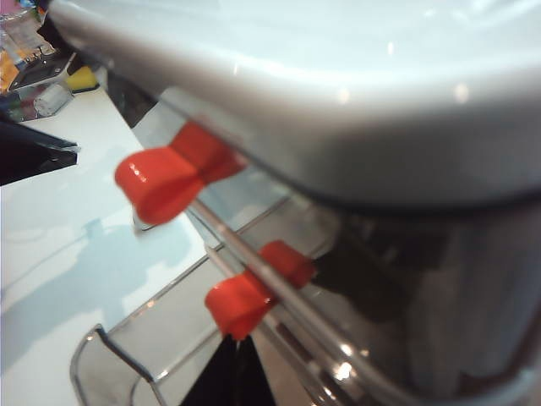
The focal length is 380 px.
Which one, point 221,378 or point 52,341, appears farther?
point 52,341

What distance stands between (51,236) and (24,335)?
0.466ft

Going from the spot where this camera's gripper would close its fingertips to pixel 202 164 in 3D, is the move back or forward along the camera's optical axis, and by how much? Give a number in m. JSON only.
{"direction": "back", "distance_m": 0.020}

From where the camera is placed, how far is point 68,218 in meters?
0.50

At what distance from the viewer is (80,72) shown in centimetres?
85.8

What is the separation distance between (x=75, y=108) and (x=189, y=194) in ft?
2.72

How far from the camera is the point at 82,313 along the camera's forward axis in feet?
1.22

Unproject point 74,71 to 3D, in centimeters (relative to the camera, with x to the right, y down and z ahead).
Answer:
(-45.6, -29.6, 87.8)

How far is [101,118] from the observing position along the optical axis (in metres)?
0.71

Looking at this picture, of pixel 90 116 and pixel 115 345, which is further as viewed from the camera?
pixel 90 116

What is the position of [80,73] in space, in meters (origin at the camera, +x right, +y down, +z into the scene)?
(-0.431, -0.284, 0.855)

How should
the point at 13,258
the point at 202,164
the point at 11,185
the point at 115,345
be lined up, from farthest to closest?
1. the point at 11,185
2. the point at 13,258
3. the point at 115,345
4. the point at 202,164

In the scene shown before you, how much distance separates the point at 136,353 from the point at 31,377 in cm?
23.4

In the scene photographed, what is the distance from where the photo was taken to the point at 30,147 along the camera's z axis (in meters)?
0.33

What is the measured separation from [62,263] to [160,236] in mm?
119

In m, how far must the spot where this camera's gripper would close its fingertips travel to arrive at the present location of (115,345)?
0.09

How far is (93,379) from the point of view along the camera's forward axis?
6.25 inches

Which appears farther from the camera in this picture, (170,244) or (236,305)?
(170,244)

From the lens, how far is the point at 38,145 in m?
0.33

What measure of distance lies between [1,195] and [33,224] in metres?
0.15

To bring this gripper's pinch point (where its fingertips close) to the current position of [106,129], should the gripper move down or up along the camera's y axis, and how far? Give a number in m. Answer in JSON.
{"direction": "up", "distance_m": 0.161}

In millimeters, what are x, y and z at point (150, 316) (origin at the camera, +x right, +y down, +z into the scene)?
(-55, 51, 171)

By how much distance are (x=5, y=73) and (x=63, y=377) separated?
957mm

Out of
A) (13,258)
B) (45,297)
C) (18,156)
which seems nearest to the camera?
(18,156)

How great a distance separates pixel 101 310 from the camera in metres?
0.37

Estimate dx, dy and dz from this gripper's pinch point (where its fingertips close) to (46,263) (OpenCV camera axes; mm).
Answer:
(-255, 34, 349)

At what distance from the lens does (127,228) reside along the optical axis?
0.45 m
